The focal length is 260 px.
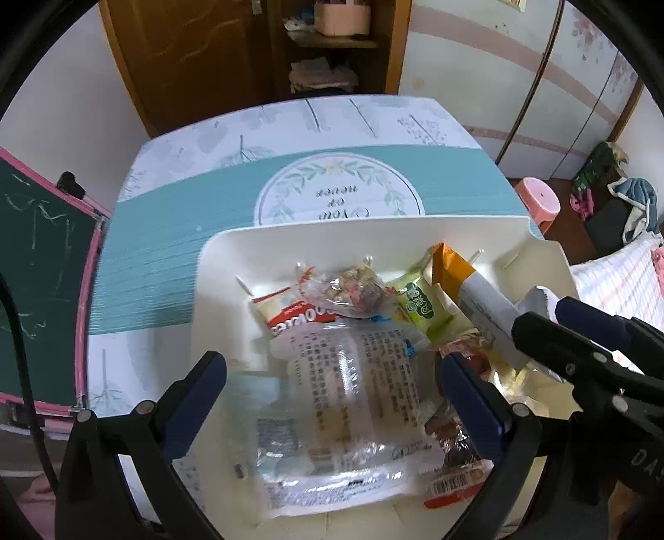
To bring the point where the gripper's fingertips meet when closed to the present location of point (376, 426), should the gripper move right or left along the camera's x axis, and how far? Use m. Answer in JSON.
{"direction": "right", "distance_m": 0.026}

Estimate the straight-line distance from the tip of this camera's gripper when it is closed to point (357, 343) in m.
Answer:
0.027

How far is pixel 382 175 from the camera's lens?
0.310 meters

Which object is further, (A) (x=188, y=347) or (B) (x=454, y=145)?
(B) (x=454, y=145)

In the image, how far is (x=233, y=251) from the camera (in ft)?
0.601

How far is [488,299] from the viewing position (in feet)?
0.531

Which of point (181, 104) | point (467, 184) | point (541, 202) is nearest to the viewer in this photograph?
point (467, 184)

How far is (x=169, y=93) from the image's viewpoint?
2.993 ft

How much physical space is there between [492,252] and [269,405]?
0.251 meters

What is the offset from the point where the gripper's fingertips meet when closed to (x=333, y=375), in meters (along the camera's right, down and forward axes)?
(0.002, 0.019, 0.008)

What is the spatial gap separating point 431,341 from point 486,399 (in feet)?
0.459

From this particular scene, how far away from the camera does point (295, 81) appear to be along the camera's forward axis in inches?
34.18

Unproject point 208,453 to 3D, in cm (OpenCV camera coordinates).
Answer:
(-7.3, 10.3, 11.5)

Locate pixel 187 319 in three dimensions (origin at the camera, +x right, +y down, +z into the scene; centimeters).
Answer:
(-14.5, 3.9, 22.9)

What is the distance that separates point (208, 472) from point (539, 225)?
4.489ft

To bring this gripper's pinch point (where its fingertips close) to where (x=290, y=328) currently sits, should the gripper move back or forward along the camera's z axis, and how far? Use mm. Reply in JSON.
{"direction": "forward", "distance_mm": 50}

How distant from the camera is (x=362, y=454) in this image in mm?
116

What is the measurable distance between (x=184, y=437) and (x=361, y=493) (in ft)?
0.459

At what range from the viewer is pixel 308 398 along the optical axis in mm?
133

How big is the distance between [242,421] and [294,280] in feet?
0.433

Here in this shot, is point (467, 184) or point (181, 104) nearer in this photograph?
point (467, 184)

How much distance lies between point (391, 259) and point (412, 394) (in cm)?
12.2

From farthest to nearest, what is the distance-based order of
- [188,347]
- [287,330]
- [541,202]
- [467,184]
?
[541,202] > [467,184] > [188,347] > [287,330]

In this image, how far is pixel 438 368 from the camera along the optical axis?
6.80 inches

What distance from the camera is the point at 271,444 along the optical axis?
136mm

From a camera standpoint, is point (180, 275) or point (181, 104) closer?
point (180, 275)

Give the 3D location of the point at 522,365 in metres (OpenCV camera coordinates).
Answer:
(0.137, 0.060, 0.136)
